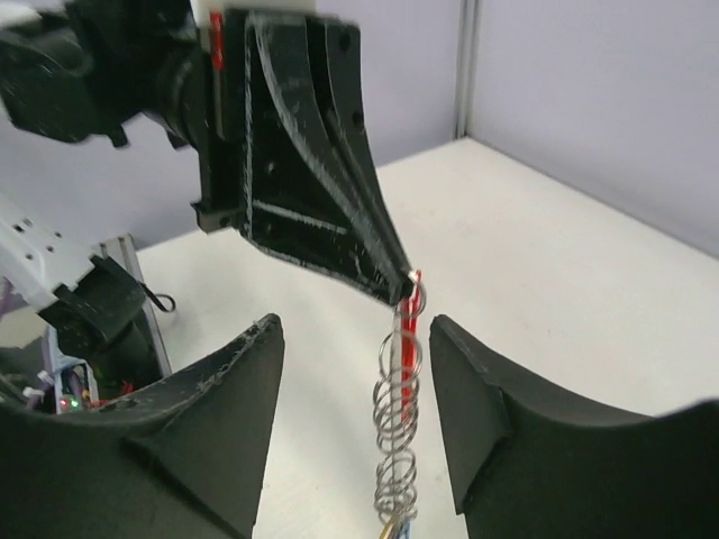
The camera sees pixel column 249, row 450 at a depth of 11 cm.
Between pixel column 297, row 37 and pixel column 402, row 240, the lens is nearest to pixel column 297, row 37.
The image puts pixel column 504, row 140 at a depth of 90 cm.
The camera is separated from pixel column 427, row 496 by 39 cm.
The depth of pixel column 491, row 344 is 52 cm.
Measured from the camera, pixel column 271, row 334 is 13 cm away.
The actual distance between pixel column 297, row 37 and pixel column 271, row 334 is close to 12 cm.
